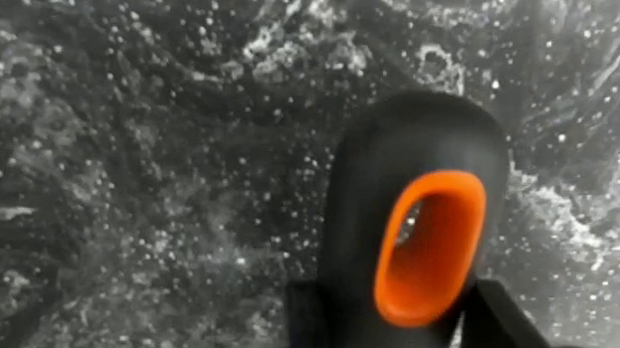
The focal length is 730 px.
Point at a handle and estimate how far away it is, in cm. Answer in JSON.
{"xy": [422, 153], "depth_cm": 14.0}
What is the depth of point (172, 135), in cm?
18.4
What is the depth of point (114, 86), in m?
0.176
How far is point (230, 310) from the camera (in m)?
0.213
